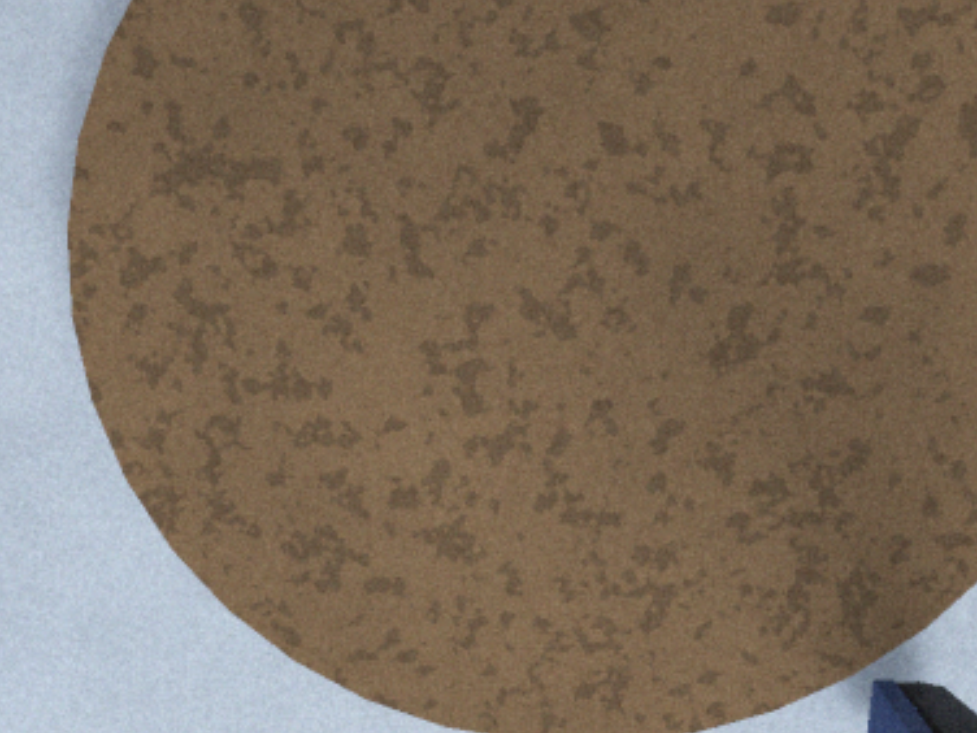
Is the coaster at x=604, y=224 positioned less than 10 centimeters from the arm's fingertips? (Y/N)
Y

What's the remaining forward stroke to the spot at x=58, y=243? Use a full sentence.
Counting only the direction the gripper points, the spot at x=58, y=243 is ahead of the jaw tips by 0.5 centimeters.

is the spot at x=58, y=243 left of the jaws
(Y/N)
Y

